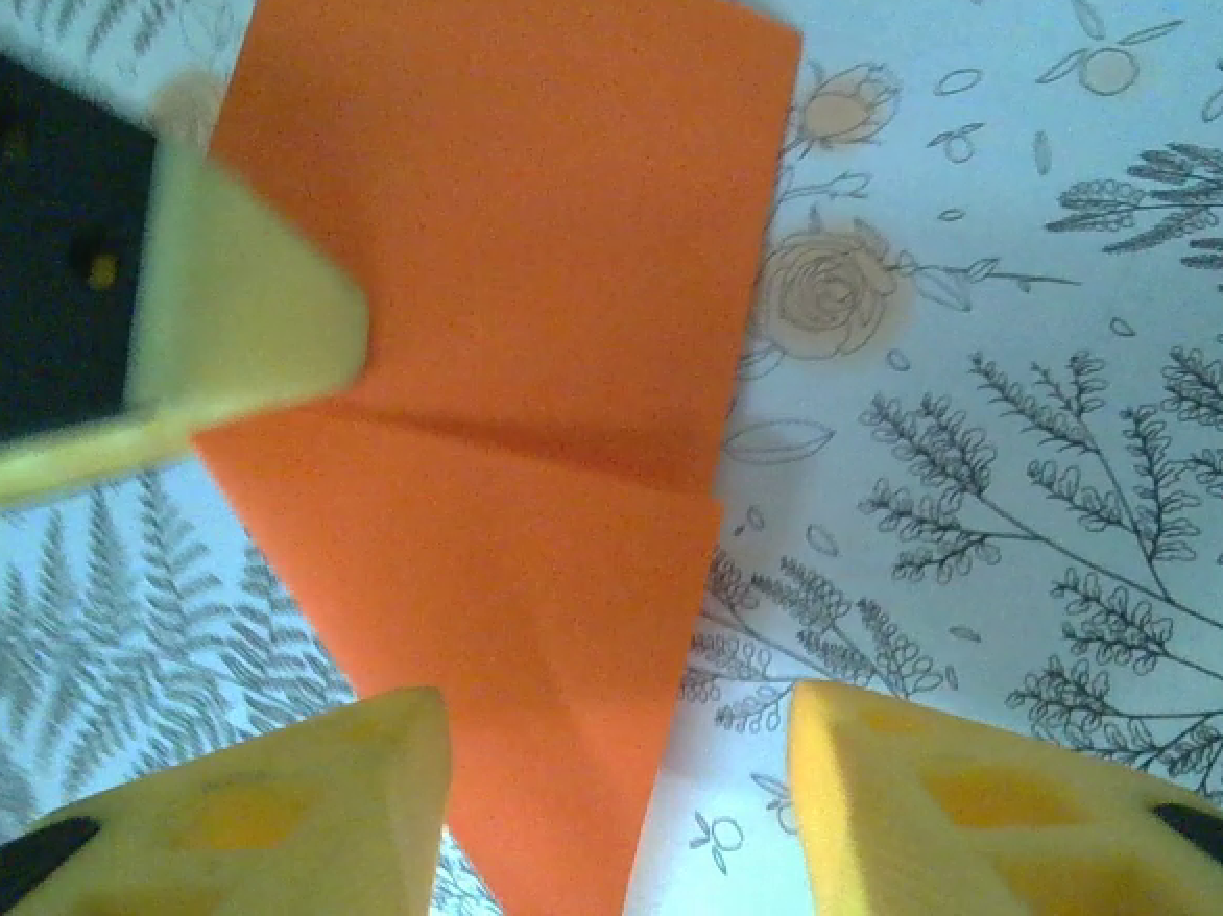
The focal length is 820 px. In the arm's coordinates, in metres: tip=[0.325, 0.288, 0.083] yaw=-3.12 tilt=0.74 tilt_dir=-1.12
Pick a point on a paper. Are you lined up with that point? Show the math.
Paper: at (470, 101)
Going straight down, the gripper lands at: (742, 671)
Gap right in the picture ≈ -0.034 m
Gap up in the picture ≈ 0.101 m
Picture right, in the arm's axes = (cos(yaw), sin(yaw)) = (cos(-3.12), sin(-3.12)) = (-1.000, -0.022)
Picture up, in the arm's axes = (-sin(yaw), cos(yaw)) = (0.022, -1.000)
Move = gap right × picture right + gap up × picture up = -0.034 × (-1.000, -0.022) + 0.101 × (0.022, -1.000) = (0.036, -0.100) m
Goal = tip + move = (0.325, 0.288) + (0.036, -0.100) = (0.361, 0.188) m
Length of the move = √(0.036² + (-0.100)²) = 0.106 m
Lined up (within 0.02 m)? 0.106 ≥ 0.02, so no
